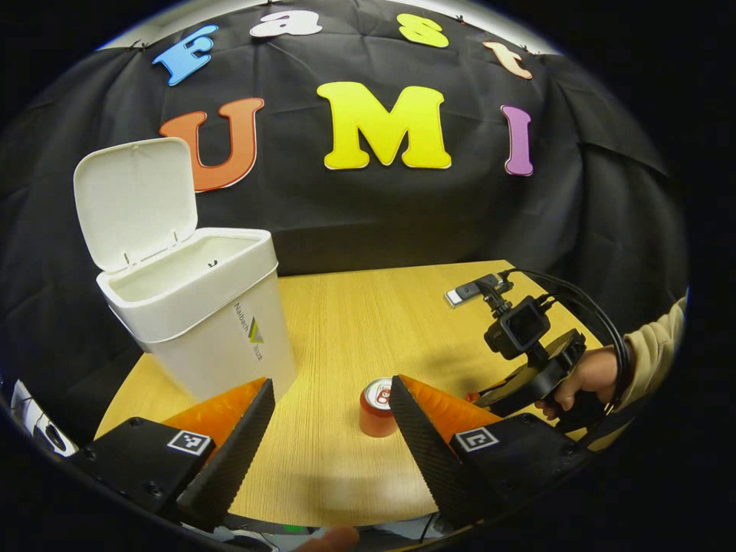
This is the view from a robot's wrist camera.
direct distance the red pop can at x=376, y=406–the white garbage bin at x=214, y=337 = 0.19 m
viewer distance to the white garbage bin at x=214, y=337 = 0.20 m
depth of the red pop can at x=376, y=406 = 0.24 m
3D distance between the spot at x=436, y=270 and the spot at x=465, y=362 = 0.38 m
the spot at x=332, y=113 camera range = 0.47 m
